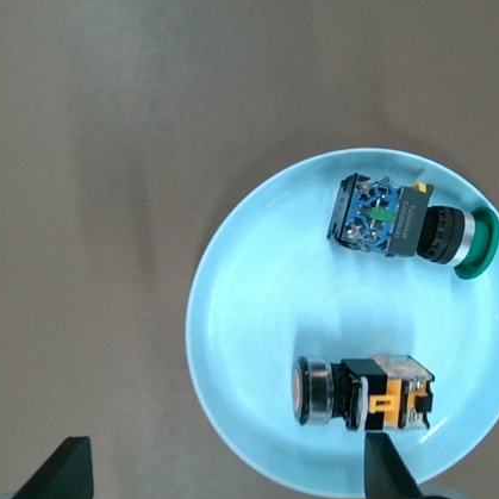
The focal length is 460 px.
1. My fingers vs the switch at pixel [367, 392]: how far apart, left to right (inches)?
The arm's lateral step to align the jaws with the switch at pixel [367, 392] is 2.4 in to the right.
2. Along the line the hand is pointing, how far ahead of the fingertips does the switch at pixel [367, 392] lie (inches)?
Measured along the approach axis, the fingertips are short of the switch at pixel [367, 392] by 2.2 in.
